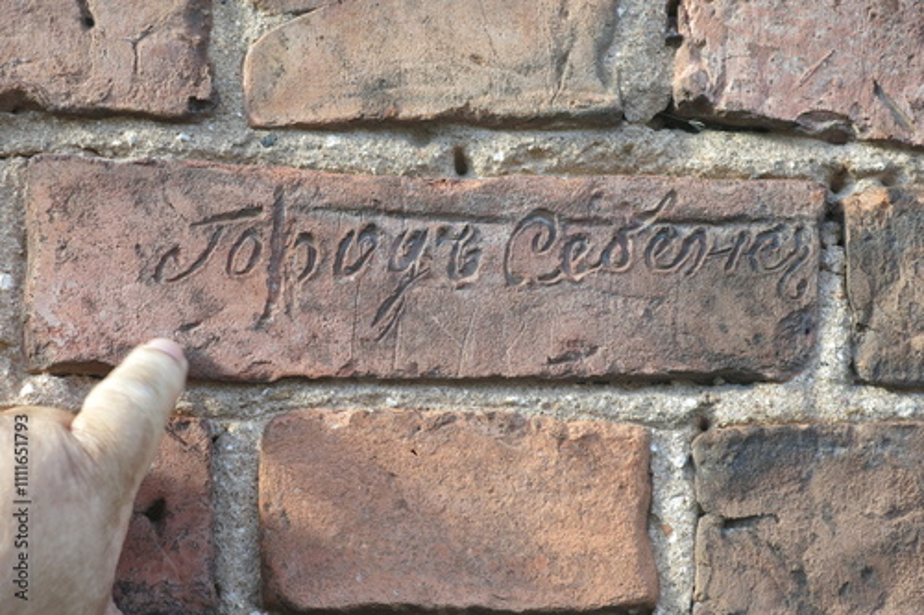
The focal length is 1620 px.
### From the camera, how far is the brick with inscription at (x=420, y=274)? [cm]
Maybe 53.0cm.

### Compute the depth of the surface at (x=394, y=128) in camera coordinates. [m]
Looks like 0.542m.

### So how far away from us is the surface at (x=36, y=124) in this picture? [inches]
I'd estimate 21.0in.

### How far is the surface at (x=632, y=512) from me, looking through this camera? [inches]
Close to 20.7in.

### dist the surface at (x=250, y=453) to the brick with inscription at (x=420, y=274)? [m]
Around 0.080m, point to point.

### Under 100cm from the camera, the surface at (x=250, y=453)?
yes

